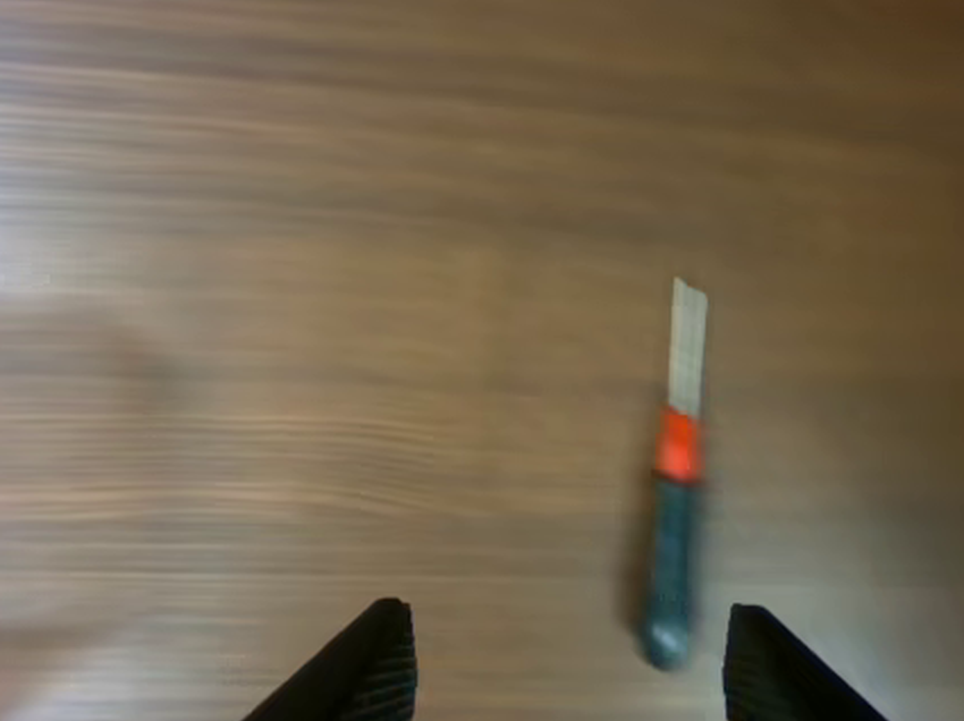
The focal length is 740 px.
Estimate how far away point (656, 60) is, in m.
0.26
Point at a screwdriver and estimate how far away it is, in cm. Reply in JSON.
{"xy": [677, 463], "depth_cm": 27.6}
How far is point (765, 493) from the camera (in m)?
0.29
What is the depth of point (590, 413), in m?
0.27
